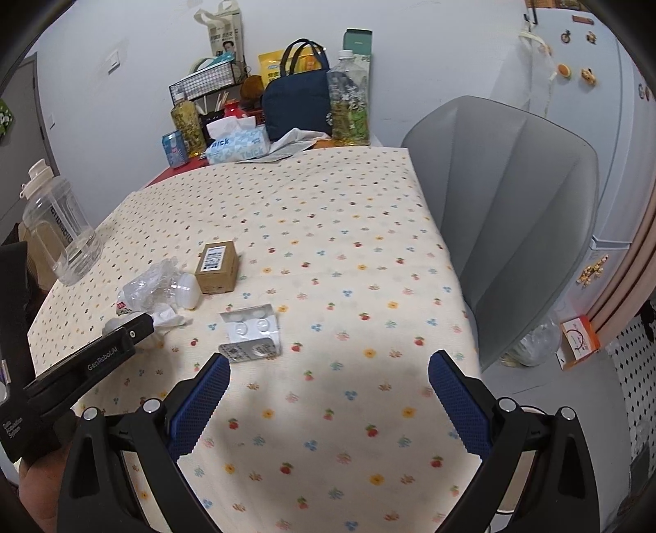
1. Is the surface at [379, 395] more distant from the camera than 100 millimeters?
yes
2. Can you see whether the surface at [378, 345] or the surface at [535, 305] is farther from the camera?
The surface at [535, 305] is the farther one.
3. quick check: the surface at [278, 196] or the surface at [195, 365] closer to cam?
The surface at [195, 365] is nearer.
4. How much distance lies between the surface at [502, 238] and the surface at [379, 395], point to point?
About 446 millimeters.
5. What distance is the surface at [111, 274] from the camera at?
The surface at [111, 274] sits about 266 millimeters away.
